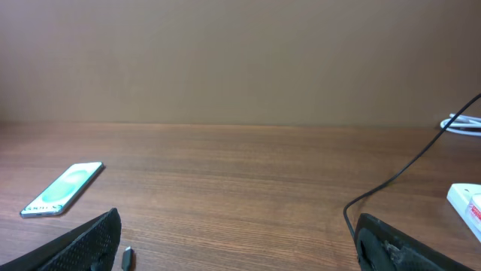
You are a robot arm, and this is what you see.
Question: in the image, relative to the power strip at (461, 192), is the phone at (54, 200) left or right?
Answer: left

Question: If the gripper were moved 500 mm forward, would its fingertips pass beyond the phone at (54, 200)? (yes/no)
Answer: yes

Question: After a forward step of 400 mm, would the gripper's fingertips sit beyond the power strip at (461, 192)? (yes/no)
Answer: yes

